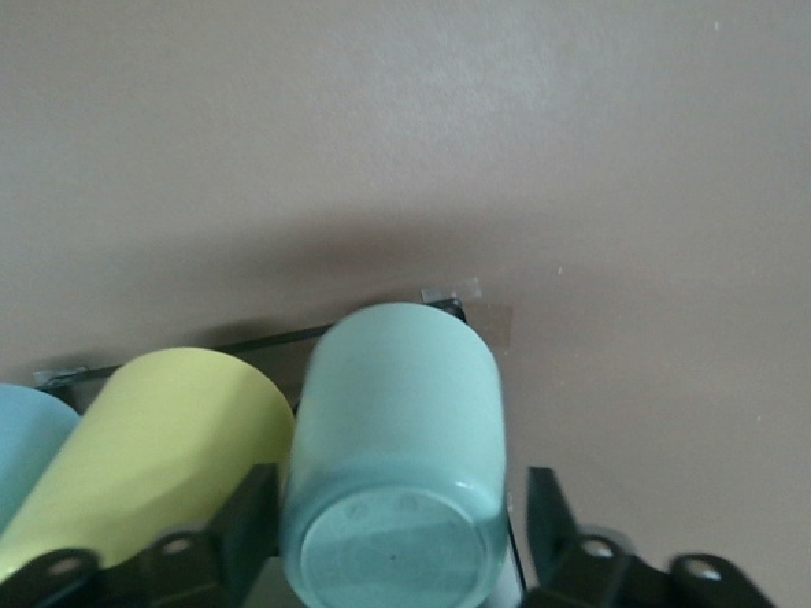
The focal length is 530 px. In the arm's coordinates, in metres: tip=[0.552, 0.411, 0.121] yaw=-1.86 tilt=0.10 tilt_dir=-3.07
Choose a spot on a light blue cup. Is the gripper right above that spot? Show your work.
Light blue cup: at (393, 526)
Going straight down, the gripper lands at: (406, 488)
Error right in the picture: about -0.002 m
Error up in the picture: about 0.010 m (measured in the arm's xy plane; from this camera angle, the point appears below the landing spot)
Picture right, in the arm's axes = (cos(yaw), sin(yaw)) = (cos(-1.86), sin(-1.86)) = (-0.285, -0.958)
Picture up, in the arm's axes = (-sin(yaw), cos(yaw)) = (0.958, -0.285)
Move = error right * picture right + error up * picture up = -0.002 * (-0.285, -0.958) + 0.010 * (0.958, -0.285) = (0.010, -0.001) m
New position = tip + move = (0.552, 0.411) + (0.010, -0.001) = (0.562, 0.410) m
Distance to move = sqrt(0.010^2 + (-0.001)^2) = 0.010 m
Lined up (within 0.02 m)? 0.010 < 0.02, so yes
